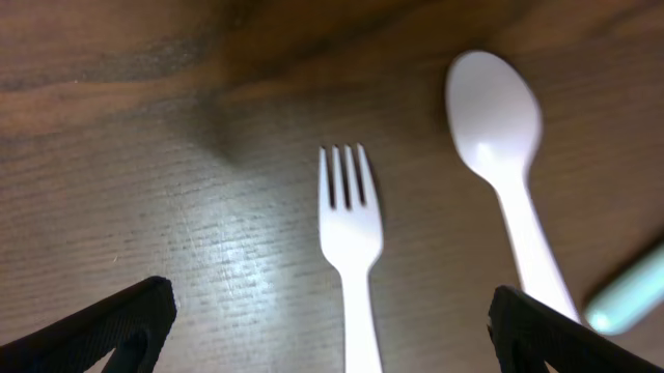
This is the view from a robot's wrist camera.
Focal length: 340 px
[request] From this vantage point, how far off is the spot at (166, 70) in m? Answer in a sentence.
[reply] It's roughly 0.124 metres from the lens.
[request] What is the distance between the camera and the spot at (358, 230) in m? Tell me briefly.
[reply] Roughly 0.140 metres from the viewpoint.
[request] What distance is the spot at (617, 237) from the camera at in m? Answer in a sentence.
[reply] The camera is 0.159 metres from the spot at (617, 237).
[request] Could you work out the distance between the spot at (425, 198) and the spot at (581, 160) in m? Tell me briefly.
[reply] Best guess: 0.070 metres.
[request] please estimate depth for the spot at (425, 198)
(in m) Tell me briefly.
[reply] 0.147 metres, roughly.
